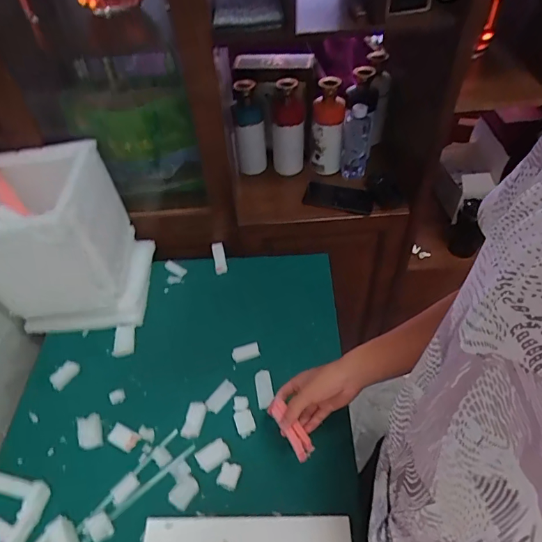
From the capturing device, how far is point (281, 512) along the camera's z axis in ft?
2.10

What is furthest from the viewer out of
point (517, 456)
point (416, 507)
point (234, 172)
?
point (234, 172)

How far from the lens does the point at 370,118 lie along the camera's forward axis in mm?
913

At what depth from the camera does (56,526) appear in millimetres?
594

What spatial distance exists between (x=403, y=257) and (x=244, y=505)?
686 millimetres

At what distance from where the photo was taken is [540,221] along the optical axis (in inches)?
10.53

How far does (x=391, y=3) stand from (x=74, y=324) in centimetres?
79.0

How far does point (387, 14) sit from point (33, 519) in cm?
94.3

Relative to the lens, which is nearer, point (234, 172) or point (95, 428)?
point (95, 428)

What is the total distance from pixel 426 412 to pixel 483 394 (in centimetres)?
9.0

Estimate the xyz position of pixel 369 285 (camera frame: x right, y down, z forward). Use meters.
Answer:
(0.264, 0.040, 1.139)

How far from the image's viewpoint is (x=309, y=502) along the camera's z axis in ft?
2.11

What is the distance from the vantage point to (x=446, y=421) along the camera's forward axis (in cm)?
33.9

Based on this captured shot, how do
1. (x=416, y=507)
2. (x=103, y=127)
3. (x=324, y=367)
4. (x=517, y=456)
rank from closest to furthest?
(x=517, y=456) → (x=416, y=507) → (x=324, y=367) → (x=103, y=127)

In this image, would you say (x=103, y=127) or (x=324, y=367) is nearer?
(x=324, y=367)

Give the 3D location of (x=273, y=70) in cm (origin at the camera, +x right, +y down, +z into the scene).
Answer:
(0.5, -43.5, 92.4)

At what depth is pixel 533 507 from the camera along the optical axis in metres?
0.23

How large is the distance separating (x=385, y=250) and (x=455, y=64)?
1.458 ft

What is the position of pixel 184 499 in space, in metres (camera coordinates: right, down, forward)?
(-0.131, 0.348, 0.648)

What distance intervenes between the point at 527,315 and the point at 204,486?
1.863ft

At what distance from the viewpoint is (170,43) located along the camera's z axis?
61.1 centimetres

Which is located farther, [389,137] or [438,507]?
[389,137]

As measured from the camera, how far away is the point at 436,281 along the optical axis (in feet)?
3.79
